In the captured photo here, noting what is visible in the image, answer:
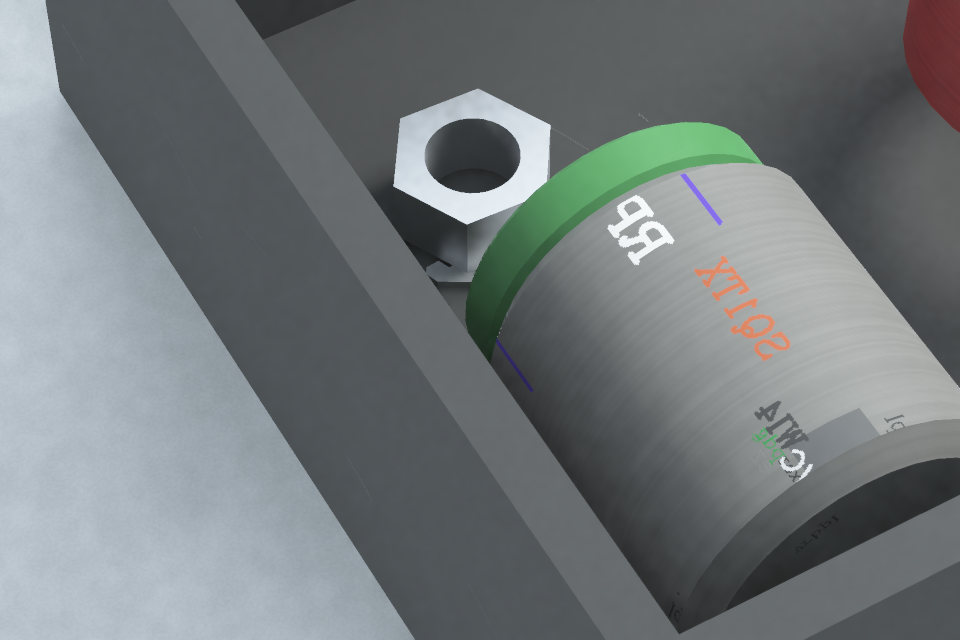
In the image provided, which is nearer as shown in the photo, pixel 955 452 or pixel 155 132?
pixel 955 452

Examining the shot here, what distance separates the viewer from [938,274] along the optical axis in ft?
2.975

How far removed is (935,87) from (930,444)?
133 mm

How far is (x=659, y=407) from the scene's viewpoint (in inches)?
30.98

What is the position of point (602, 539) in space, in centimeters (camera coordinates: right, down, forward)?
(2.5, 4.4, 72.1)

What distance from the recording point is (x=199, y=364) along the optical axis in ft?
2.938

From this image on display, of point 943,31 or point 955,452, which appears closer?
point 955,452

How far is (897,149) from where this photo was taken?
0.931 m

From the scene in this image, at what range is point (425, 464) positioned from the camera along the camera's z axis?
774mm

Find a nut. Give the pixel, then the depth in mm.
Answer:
(462, 145), 917 mm

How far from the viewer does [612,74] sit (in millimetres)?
947

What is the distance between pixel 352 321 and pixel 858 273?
12.0 cm

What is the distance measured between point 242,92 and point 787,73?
8.11 inches

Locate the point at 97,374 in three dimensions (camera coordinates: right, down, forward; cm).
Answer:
(-9.6, 1.4, 89.4)

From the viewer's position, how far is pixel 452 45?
3.129 ft

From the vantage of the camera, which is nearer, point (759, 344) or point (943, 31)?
point (759, 344)

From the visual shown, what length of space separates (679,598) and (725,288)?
70 millimetres

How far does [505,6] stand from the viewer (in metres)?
0.962
